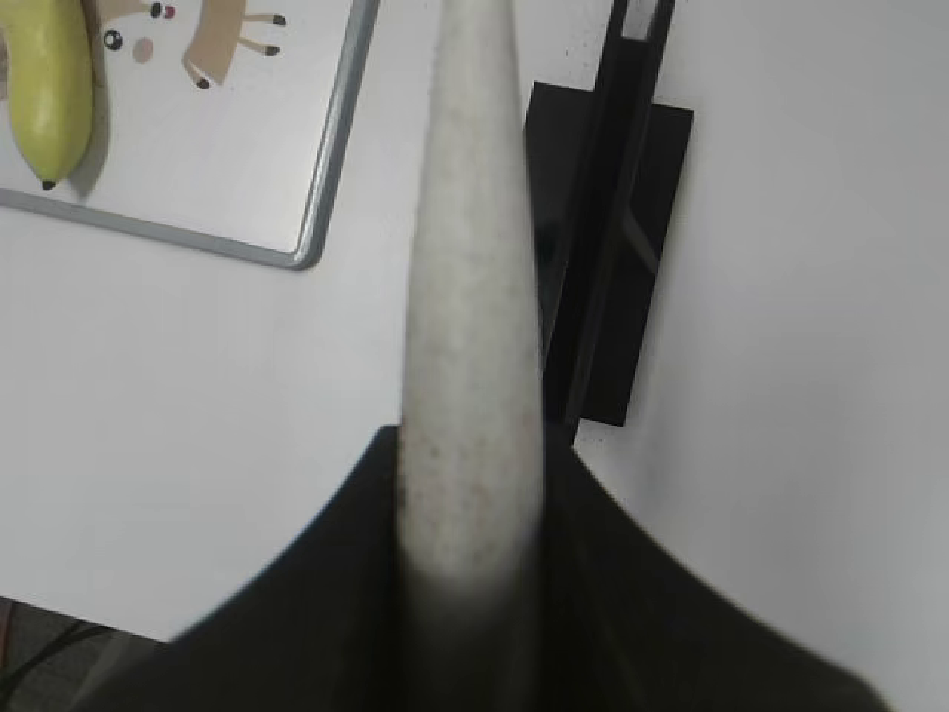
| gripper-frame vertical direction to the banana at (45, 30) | up |
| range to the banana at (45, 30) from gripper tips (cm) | 34.1 |
